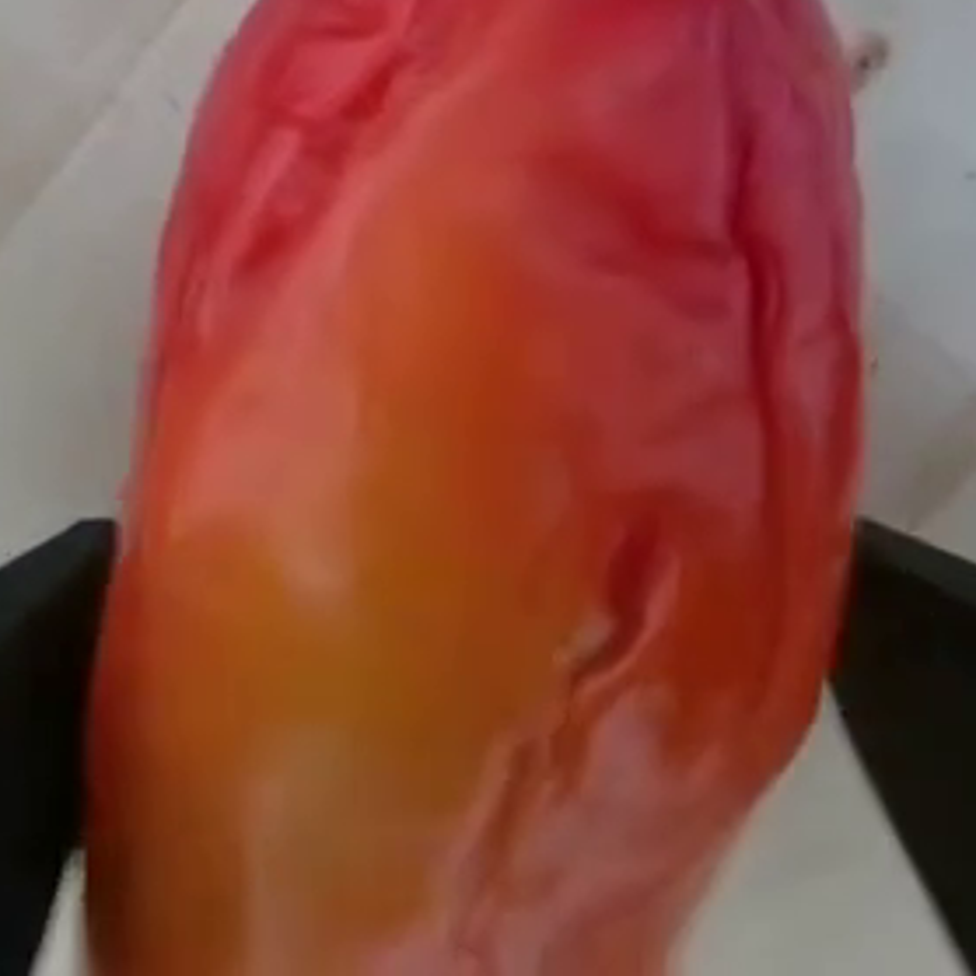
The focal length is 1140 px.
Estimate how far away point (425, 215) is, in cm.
7.1
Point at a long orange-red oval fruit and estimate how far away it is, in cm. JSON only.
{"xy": [481, 575], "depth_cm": 7.2}
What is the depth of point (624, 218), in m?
0.07
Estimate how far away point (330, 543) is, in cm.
7.1
